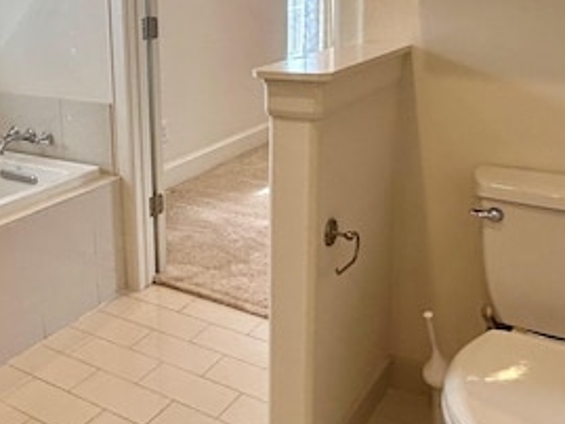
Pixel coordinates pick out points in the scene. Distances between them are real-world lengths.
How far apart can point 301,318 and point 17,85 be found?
6.00 feet

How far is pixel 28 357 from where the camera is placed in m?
2.40

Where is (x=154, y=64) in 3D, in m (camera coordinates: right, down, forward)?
(-0.52, -0.60, 2.68)

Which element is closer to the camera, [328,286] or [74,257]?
[328,286]

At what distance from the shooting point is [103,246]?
2.75m

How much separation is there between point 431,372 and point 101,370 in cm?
104

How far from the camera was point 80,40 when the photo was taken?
8.68 ft

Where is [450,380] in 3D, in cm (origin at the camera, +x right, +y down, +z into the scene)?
(36, 36, 173)

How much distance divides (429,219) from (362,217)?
307 mm

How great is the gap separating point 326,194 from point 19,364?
4.39 ft

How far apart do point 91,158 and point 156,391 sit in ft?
3.31

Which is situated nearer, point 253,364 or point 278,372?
point 278,372

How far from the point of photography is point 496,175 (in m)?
1.94

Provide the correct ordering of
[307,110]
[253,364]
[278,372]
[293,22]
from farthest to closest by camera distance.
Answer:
[293,22], [253,364], [278,372], [307,110]

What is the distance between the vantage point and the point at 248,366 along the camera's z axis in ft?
7.98

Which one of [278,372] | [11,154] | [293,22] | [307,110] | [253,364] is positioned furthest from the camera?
[293,22]

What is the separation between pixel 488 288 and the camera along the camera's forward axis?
1.99m

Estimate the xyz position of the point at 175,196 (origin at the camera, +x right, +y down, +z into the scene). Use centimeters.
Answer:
(-62, -9, 394)

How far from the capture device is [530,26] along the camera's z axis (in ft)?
6.19

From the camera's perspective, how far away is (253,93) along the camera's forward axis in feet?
15.7

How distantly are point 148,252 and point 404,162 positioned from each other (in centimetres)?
125

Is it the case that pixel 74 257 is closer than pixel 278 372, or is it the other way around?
pixel 278 372

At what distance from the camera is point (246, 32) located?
4586 millimetres
